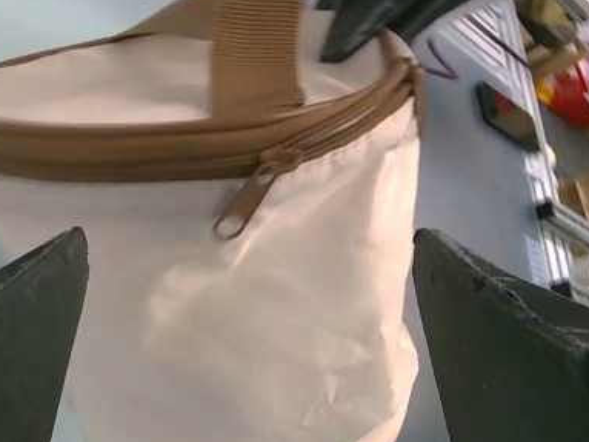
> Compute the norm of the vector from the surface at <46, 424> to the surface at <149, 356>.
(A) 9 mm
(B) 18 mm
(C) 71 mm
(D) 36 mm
(C)
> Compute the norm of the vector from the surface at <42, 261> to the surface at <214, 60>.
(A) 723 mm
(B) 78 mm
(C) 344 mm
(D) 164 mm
(B)
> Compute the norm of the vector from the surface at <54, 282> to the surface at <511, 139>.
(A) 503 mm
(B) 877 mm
(B)
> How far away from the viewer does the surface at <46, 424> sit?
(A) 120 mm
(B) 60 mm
(A)
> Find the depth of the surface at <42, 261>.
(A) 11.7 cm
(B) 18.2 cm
(A)
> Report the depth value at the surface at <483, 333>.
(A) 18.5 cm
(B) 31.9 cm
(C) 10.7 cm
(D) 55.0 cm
(C)
